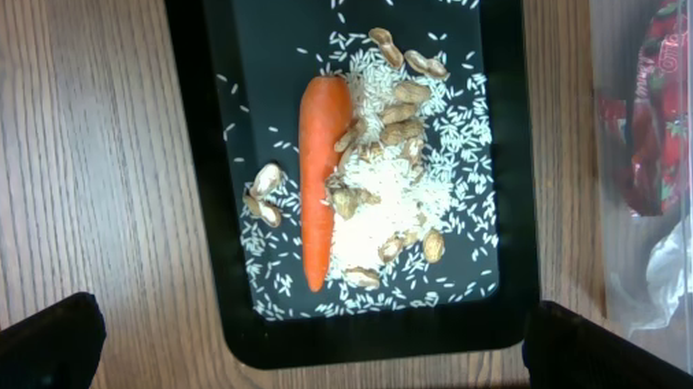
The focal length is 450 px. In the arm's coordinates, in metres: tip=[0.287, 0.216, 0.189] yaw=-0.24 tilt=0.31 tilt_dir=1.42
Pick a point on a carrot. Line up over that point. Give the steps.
Carrot: pixel (318, 181)
Spot straight below the gripper: (321, 178)
Error right in the picture ≈ -0.003 m
Error up in the picture ≈ -0.002 m
Picture right, in the arm's axes = (cos(yaw), sin(yaw)) = (cos(-0.24), sin(-0.24)) = (0.971, -0.238)
Picture up, in the arm's axes = (-sin(yaw), cos(yaw)) = (0.238, 0.971)
Move = error right × picture right + error up × picture up = -0.003 × (0.971, -0.238) + (-0.002) × (0.238, 0.971) = (-0.003, -0.001) m
Goal = tip + move = (0.287, 0.216) + (-0.003, -0.001) = (0.284, 0.215) m
Length of the move = √((-0.003)² + (-0.001)²) = 0.003 m
Lined up before the move (within 0.02 m)? 0.003 < 0.02, so yes
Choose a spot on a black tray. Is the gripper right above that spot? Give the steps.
Black tray: pixel (204, 119)
Spot straight below the gripper: (321, 178)
Error right in the picture ≈ -0.076 m
Error up in the picture ≈ 0.033 m
Picture right, in the arm's axes = (cos(yaw), sin(yaw)) = (cos(-0.24), sin(-0.24)) = (0.971, -0.238)
Picture up, in the arm's axes = (-sin(yaw), cos(yaw)) = (0.238, 0.971)
Move = error right × picture right + error up × picture up = -0.076 × (0.971, -0.238) + 0.033 × (0.238, 0.971) = (-0.066, 0.050) m
Goal = tip + move = (0.287, 0.216) + (-0.066, 0.050) = (0.221, 0.266) m
Length of the move = √((-0.066)² + 0.050²) = 0.083 m
Lined up (within 0.02 m)? 0.083 ≥ 0.02, so no
